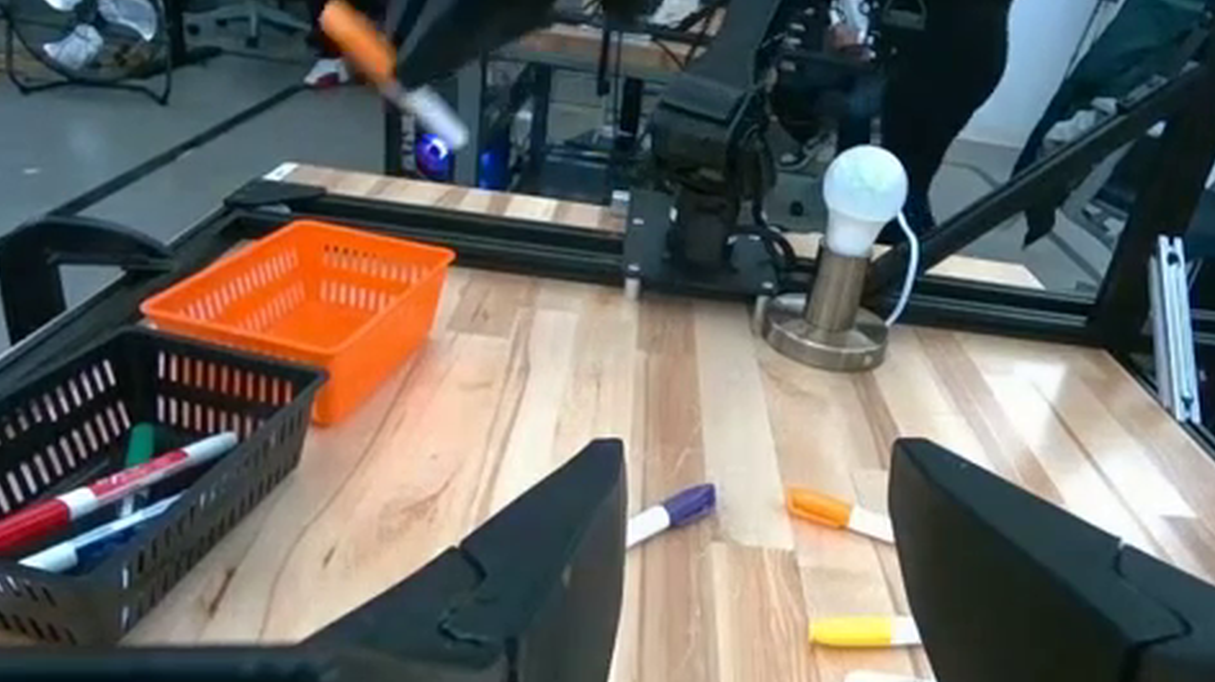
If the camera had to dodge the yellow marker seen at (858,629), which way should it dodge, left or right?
Left

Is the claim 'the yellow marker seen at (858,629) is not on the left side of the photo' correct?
Yes

